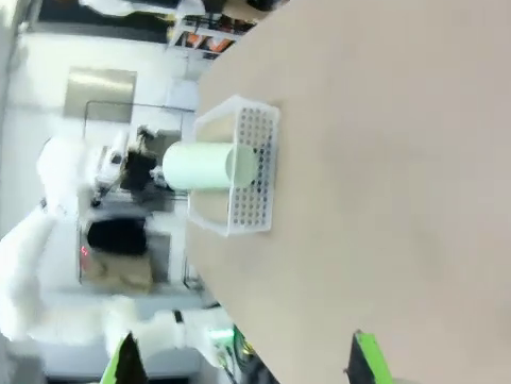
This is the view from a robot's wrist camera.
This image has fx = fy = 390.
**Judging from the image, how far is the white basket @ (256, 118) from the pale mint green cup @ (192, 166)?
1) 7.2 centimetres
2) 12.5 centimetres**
2

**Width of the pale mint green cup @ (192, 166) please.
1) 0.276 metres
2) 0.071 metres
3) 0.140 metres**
2

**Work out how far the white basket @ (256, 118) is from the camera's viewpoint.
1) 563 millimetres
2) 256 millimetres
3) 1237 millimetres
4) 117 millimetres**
1

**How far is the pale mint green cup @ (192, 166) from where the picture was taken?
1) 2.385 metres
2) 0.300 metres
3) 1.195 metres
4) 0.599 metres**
4

